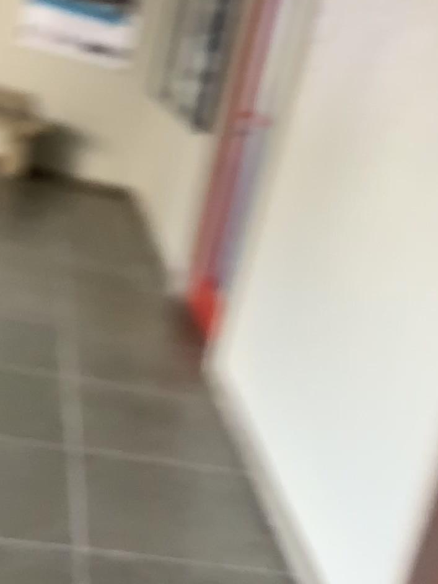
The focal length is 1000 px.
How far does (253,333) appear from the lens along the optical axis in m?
4.19

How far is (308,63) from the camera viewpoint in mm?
4215

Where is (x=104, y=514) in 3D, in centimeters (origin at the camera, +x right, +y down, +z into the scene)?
(-34, 67, 300)

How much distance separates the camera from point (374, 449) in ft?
8.71

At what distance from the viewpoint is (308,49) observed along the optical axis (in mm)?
4291

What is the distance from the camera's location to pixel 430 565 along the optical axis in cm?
226

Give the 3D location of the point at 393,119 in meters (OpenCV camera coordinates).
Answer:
(0.53, -0.52, 3.06)

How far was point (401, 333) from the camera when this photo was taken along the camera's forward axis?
2.66 meters

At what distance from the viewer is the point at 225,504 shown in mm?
3252

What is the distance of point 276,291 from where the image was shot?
399cm

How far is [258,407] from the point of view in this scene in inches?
151
